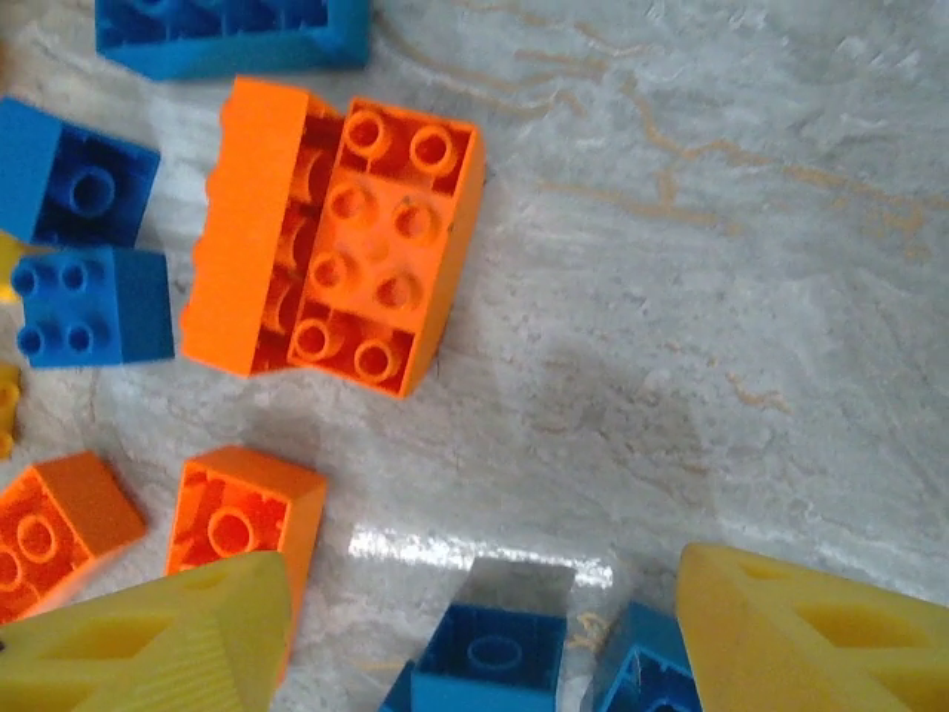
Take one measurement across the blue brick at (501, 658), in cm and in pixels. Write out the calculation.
Real size ~ 3.2 cm
Edges: (420, 658), (561, 658)
Size in the image = 561 - 420 = 141 px
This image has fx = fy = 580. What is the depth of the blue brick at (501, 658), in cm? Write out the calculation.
Depth = focal length * real size / size in the image = 580 * 3.2 / 141 = 13.2 cm
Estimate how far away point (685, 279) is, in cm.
13.6
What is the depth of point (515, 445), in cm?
14.8
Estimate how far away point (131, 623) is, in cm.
7.1
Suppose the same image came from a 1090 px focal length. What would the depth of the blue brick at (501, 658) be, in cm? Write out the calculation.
Depth = focal length * real size / size in the image = 1090 * 3.2 / 141 = 24.7 cm
